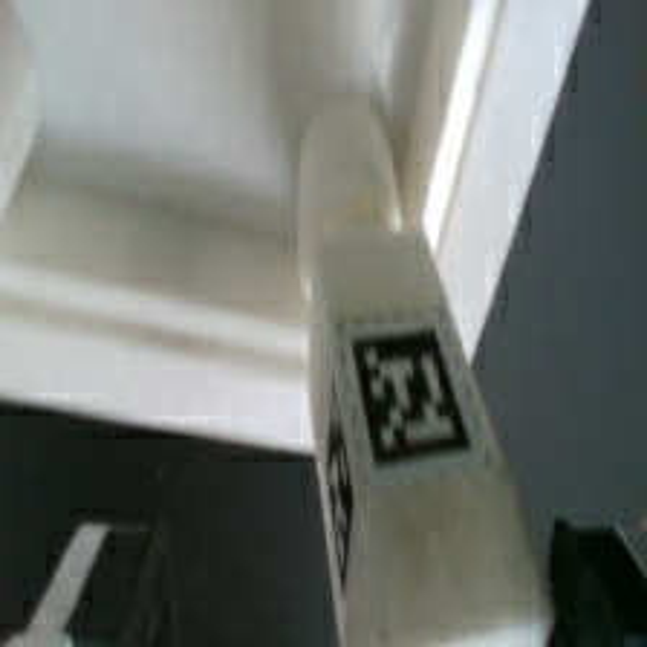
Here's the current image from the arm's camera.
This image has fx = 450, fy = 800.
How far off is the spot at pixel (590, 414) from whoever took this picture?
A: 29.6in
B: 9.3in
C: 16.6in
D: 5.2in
B
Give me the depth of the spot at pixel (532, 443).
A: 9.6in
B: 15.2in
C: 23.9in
A
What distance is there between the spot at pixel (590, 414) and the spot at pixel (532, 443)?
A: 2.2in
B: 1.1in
B
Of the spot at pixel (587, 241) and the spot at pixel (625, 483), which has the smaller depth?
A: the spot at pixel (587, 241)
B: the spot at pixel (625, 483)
A
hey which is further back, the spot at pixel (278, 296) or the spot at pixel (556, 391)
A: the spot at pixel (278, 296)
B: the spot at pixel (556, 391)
B
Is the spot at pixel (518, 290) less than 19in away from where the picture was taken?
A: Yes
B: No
A
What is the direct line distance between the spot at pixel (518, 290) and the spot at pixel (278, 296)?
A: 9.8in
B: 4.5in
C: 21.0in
B
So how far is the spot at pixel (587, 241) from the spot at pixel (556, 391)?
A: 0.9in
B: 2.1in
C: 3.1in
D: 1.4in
B
